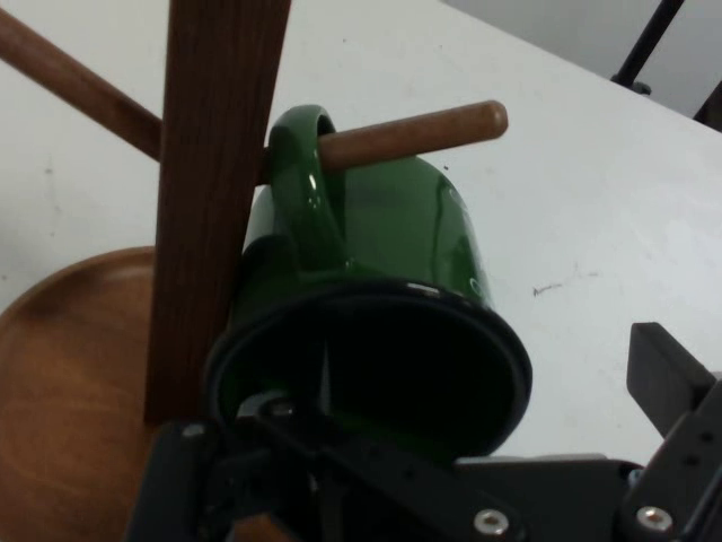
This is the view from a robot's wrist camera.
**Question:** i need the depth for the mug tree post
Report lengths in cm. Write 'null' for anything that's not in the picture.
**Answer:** The camera is separated from the mug tree post by 15.9 cm.

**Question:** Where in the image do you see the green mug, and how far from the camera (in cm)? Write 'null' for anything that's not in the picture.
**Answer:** (394,247), 17.2 cm

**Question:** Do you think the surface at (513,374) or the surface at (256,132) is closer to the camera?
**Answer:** Between the surface at (513,374) and the surface at (256,132), the one closer to the camera is the surface at (256,132).

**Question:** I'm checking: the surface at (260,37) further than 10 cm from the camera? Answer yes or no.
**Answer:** yes

